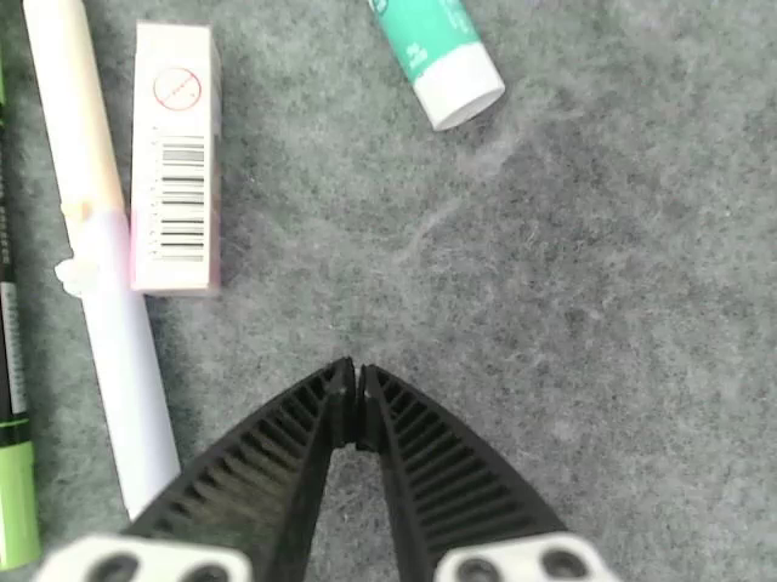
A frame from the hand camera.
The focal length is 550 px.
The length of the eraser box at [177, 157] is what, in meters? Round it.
0.07 m

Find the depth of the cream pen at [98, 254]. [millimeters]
133 mm

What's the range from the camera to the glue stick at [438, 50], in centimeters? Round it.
15 cm

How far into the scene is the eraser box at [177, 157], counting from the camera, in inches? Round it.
5 in

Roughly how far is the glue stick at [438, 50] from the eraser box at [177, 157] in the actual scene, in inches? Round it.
3 in

